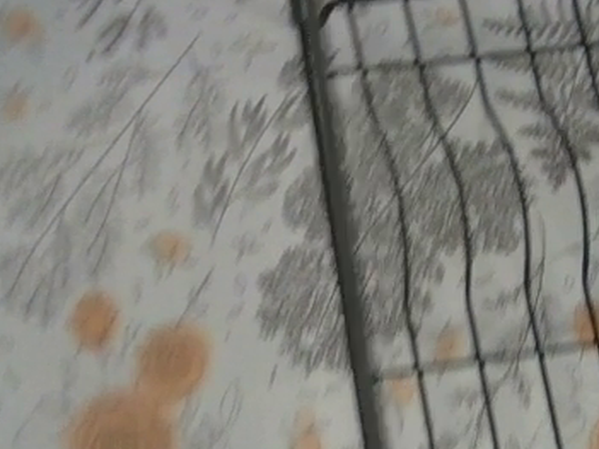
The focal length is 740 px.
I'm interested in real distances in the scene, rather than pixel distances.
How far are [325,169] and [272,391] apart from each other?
0.103m

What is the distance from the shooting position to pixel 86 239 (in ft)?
1.080

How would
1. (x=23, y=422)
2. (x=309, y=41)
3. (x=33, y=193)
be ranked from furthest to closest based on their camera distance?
(x=309, y=41) > (x=33, y=193) > (x=23, y=422)

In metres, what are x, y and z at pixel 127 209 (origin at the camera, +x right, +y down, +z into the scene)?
(-0.078, -0.007, 0.333)

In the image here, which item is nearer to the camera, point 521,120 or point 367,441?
point 367,441

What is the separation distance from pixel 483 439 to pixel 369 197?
118 mm

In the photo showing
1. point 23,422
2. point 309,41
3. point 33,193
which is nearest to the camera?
point 23,422

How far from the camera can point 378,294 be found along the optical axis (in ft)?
1.079

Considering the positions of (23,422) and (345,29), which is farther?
(345,29)

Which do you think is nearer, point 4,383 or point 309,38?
point 4,383

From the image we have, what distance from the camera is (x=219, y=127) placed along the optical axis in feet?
1.132

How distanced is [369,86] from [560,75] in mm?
93

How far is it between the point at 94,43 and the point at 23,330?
138 millimetres

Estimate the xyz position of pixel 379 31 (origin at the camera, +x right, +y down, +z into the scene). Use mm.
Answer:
(39, -93, 360)

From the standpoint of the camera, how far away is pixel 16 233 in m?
0.328

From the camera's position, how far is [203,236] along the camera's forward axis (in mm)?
332

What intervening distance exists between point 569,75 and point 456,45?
0.056 meters

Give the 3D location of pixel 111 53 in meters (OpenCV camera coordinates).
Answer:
(-0.089, -0.080, 0.351)

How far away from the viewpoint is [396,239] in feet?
1.101

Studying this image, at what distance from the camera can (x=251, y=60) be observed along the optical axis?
1.160 feet

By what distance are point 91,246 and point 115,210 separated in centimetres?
1.9

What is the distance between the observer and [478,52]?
1.181 feet

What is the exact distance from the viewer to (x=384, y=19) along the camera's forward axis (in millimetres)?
362
